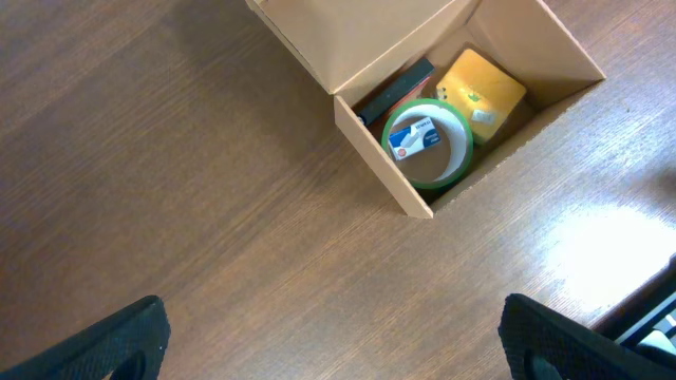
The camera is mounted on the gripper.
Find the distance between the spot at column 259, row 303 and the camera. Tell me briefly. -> Approximately 0.382 meters.
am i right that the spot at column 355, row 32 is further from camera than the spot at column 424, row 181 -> No
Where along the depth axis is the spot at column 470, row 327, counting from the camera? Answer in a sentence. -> I'd say 0.378 meters.
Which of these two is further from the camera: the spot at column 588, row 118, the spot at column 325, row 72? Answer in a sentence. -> That would be the spot at column 588, row 118.
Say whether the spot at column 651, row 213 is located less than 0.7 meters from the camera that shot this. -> Yes
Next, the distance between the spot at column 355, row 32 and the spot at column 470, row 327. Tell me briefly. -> Around 0.328 meters, point to point.
